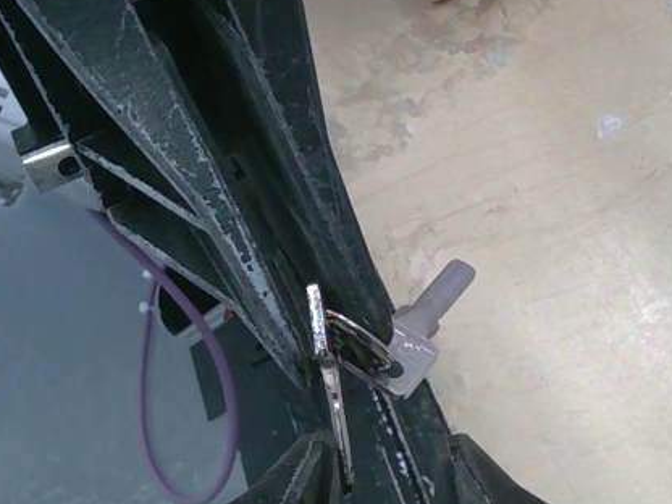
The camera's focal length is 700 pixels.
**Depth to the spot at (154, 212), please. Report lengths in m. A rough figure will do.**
~0.17 m

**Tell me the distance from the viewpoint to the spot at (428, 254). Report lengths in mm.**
~475 mm

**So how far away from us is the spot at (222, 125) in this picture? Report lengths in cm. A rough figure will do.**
~15 cm

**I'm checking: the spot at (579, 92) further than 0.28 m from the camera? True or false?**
true

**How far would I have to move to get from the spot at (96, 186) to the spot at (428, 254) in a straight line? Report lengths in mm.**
~324 mm

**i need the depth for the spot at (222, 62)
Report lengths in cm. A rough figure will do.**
~15 cm

